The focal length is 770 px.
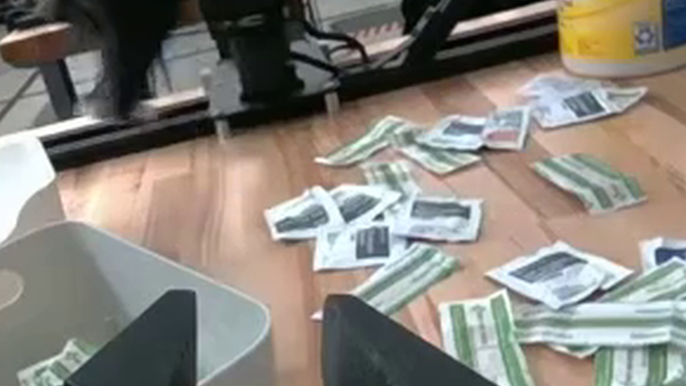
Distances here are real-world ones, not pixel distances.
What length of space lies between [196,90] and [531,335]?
1.768 feet

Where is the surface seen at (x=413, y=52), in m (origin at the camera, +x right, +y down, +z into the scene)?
(0.066, -0.139, 0.791)

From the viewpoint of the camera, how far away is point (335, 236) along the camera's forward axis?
52.5cm

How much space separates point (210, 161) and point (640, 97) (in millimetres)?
359

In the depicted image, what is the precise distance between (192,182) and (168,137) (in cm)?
13.5

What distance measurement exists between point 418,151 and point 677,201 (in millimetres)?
202

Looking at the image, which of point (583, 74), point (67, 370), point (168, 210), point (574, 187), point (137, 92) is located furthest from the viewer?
point (583, 74)

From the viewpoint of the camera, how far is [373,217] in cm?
54.1

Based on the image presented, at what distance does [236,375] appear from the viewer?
27.3 cm

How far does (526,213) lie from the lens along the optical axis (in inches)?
19.90

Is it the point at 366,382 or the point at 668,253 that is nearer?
the point at 366,382

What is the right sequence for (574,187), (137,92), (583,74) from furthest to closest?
(583,74) → (574,187) → (137,92)

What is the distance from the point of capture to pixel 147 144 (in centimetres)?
78.4

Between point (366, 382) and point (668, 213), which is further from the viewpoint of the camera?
point (668, 213)

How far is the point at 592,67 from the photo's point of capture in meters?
0.706

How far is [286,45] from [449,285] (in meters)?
0.380

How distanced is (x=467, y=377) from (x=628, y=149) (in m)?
0.515

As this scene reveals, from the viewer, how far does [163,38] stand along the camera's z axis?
0.447 meters

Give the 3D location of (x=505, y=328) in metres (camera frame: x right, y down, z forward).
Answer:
(0.078, 0.068, 0.398)

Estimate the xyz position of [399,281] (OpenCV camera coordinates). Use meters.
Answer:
(0.031, 0.052, 0.458)

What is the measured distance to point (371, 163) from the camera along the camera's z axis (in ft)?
2.055

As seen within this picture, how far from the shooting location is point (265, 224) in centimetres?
56.4

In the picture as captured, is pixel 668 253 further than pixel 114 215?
No
